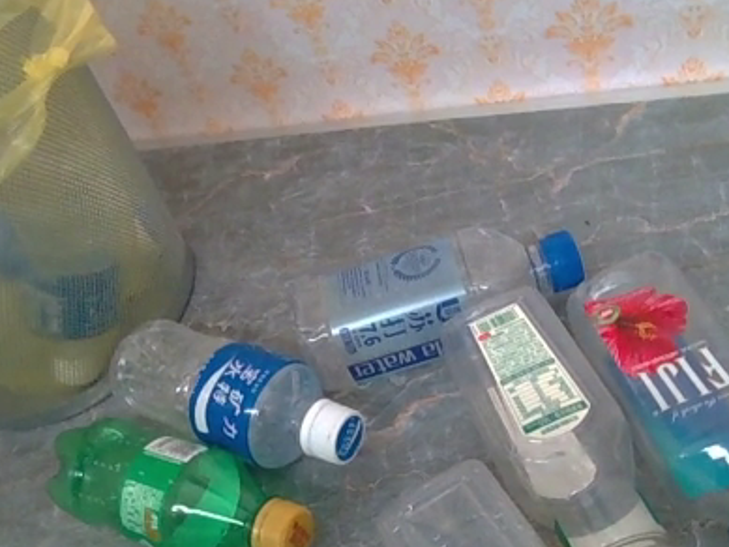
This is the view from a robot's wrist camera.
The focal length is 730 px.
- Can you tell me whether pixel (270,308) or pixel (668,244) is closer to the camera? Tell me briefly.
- Going with pixel (668,244).
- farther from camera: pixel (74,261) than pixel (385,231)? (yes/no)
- No.
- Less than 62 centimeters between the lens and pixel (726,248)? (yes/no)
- Yes.
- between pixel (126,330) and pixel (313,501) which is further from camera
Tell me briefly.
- Pixel (126,330) sits farther back.
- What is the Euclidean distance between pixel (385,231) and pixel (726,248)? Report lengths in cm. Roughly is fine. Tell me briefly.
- My estimate is 22 centimeters.
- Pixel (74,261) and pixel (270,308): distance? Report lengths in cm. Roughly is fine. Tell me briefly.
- Looks like 14 centimeters.
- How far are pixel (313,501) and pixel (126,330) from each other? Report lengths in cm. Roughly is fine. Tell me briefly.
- 19 centimeters or so.
